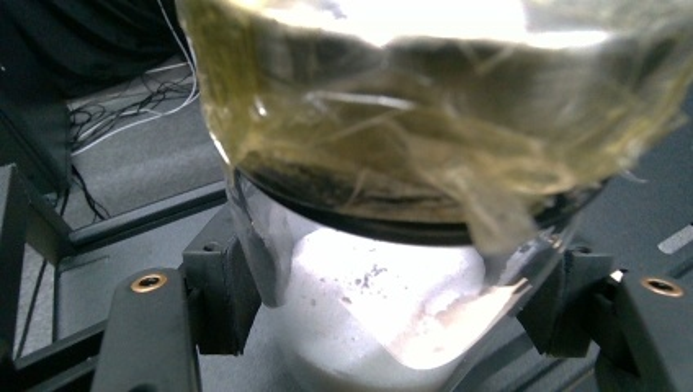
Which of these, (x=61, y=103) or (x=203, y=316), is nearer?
(x=203, y=316)

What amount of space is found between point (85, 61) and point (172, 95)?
1.281 ft

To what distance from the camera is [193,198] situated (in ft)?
1.045

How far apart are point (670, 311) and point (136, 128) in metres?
1.965

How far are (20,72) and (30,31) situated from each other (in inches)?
11.70

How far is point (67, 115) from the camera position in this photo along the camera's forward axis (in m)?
1.721

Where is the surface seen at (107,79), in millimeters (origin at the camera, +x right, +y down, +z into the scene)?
(-1224, -599, 1797)

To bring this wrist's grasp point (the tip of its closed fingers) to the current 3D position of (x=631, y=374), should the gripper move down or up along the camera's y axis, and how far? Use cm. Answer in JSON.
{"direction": "down", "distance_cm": 2.4}

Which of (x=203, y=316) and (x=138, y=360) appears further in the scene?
(x=203, y=316)

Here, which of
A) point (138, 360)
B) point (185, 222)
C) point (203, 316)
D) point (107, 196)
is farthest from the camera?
point (107, 196)

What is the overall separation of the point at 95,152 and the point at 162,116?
34.1cm

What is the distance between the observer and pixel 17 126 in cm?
113.8

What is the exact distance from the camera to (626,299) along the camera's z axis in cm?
6.4

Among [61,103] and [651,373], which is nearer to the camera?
[651,373]

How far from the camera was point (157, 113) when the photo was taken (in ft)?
5.800

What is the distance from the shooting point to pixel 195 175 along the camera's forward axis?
144.3 centimetres

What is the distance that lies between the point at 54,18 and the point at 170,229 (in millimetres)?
1854

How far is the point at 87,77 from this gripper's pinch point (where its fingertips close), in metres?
2.150

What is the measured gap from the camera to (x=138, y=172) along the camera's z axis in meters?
1.459

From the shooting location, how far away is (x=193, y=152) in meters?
1.549

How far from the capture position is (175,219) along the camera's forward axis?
12.20 inches

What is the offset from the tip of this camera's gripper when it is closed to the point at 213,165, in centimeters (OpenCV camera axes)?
(-56.9, -13.6, 137.2)

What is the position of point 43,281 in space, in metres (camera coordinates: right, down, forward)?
(-0.962, 0.271, 1.115)

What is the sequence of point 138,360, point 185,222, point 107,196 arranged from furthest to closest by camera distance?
point 107,196
point 185,222
point 138,360

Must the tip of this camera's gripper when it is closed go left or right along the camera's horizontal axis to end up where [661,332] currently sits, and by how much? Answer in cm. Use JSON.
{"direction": "right", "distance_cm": 4.1}

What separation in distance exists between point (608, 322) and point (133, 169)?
5.577ft

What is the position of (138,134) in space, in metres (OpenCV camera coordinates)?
(-0.970, -0.287, 1.640)
